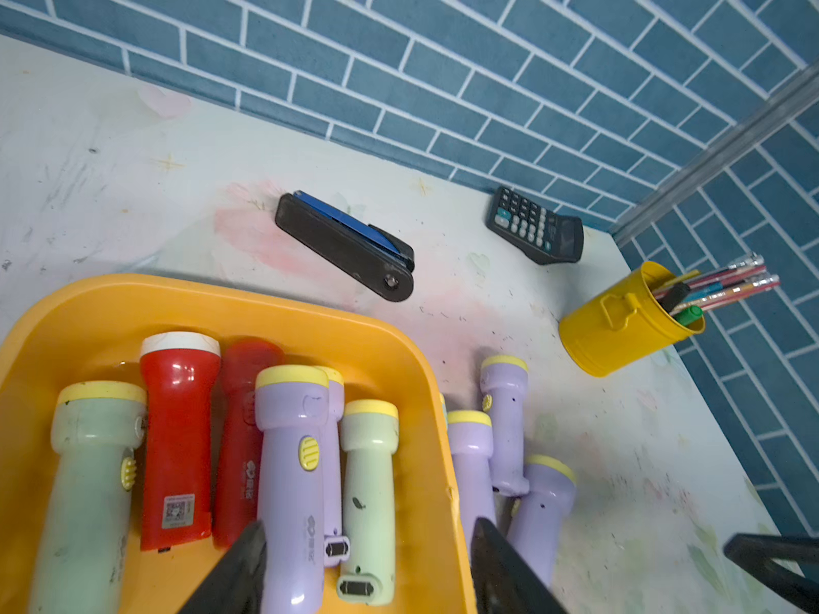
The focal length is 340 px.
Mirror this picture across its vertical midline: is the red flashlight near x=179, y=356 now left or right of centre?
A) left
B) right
B) right
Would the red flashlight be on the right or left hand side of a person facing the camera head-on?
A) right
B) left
A) right
